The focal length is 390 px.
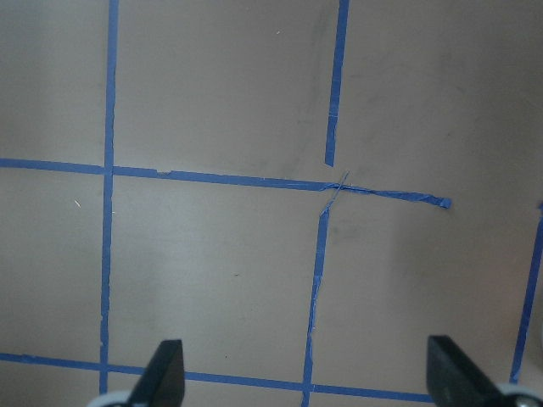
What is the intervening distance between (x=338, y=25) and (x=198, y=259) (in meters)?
0.295

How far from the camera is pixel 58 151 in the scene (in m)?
0.440

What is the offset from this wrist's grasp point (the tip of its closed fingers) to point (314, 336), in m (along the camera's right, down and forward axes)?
(0.036, 0.094, 0.294)

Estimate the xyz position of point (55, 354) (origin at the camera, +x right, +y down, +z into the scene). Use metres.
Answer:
(-0.261, 0.180, 0.472)

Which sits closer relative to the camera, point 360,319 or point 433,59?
point 433,59

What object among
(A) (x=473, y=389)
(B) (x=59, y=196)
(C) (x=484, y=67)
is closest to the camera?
(A) (x=473, y=389)

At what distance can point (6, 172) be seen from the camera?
1.462 ft

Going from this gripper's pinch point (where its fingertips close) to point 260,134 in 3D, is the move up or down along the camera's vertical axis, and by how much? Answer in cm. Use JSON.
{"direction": "up", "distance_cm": 13.4}

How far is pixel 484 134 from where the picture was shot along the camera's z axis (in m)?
0.417

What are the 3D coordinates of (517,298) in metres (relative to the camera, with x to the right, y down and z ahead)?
(0.274, 0.105, 0.438)

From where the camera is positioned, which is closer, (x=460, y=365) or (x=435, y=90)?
(x=460, y=365)

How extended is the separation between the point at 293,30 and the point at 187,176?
192 mm

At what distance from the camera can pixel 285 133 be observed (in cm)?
42.6

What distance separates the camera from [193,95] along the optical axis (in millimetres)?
425

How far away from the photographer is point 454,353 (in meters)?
0.128

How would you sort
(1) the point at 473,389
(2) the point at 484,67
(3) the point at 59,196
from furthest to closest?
(3) the point at 59,196
(2) the point at 484,67
(1) the point at 473,389

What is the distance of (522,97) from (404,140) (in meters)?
0.128

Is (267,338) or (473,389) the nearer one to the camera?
(473,389)

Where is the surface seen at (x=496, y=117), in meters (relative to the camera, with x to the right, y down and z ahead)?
(0.237, -0.092, 0.414)

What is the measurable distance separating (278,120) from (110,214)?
217 millimetres

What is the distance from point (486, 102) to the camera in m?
0.413

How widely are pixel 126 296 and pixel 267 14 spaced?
35.0 centimetres

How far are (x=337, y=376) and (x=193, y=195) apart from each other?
0.877 feet

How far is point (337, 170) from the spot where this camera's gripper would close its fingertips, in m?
0.291

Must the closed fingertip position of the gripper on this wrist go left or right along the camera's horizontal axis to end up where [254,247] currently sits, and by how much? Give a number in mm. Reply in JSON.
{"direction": "left", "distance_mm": 32}

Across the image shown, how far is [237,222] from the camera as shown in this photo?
442 millimetres

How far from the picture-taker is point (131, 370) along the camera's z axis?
18.52 inches
